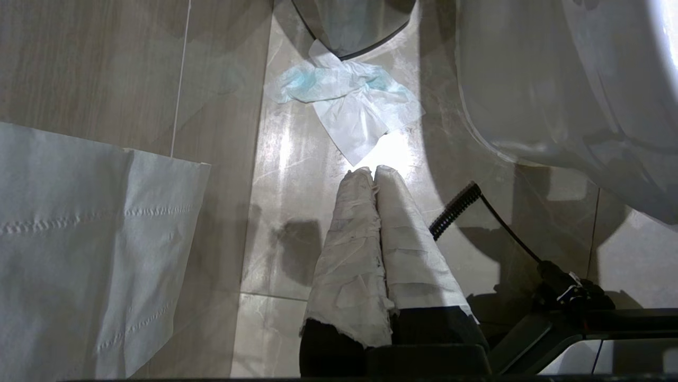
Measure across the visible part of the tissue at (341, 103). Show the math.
Real size ≈ 13.9 cm
Edges: (323, 126), (373, 65)
Apparent size = √((373 − 323)² + (126 − 65)²) = 79 px
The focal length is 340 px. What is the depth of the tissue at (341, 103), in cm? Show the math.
Depth = focal length × real size ÷ apparent size = 340 × 13.9 ÷ 79 = 59.8 cm
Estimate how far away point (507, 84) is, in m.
0.490
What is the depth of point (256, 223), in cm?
60.7
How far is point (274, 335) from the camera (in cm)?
61.0
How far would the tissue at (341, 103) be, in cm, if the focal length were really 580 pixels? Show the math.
Depth = focal length × real size ÷ apparent size = 580 × 13.9 ÷ 79 = 102.1 cm
